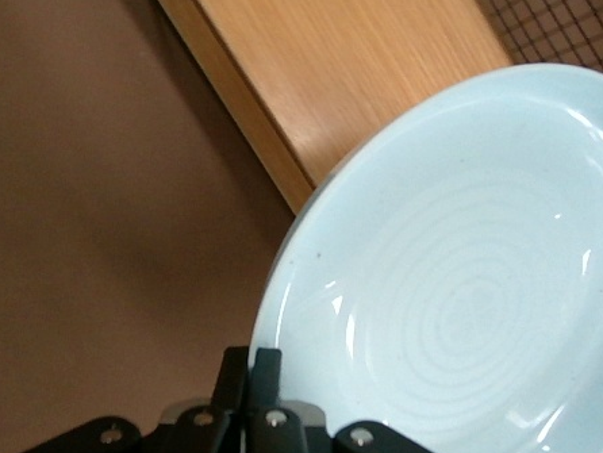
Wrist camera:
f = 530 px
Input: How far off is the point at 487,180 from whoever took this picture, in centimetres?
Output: Somewhere near 17.7cm.
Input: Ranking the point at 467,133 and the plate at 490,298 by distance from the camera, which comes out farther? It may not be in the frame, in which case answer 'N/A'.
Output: the plate at 490,298
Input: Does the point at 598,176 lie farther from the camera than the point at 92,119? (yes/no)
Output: No
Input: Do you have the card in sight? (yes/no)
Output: No
